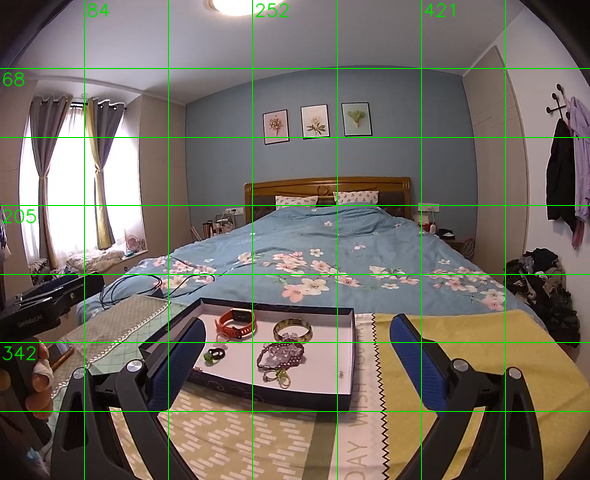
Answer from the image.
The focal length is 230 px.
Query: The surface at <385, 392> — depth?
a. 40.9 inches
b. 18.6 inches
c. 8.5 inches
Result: c
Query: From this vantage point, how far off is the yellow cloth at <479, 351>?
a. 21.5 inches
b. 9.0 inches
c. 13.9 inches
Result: b
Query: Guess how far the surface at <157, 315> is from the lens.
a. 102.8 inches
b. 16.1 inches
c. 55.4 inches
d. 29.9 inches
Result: b
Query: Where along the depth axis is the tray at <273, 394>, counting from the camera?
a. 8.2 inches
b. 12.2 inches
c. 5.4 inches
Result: a
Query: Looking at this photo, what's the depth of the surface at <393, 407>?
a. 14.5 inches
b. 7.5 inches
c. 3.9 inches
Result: b
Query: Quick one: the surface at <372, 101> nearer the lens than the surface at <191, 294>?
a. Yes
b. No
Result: b
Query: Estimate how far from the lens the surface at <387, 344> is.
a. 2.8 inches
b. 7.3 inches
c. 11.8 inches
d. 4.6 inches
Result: c
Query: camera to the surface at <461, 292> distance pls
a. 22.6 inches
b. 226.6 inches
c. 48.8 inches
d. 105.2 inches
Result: a
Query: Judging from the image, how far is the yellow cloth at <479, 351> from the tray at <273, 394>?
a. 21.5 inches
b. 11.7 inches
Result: b
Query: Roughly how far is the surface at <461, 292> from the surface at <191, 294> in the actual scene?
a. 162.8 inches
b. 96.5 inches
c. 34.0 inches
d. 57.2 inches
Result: c
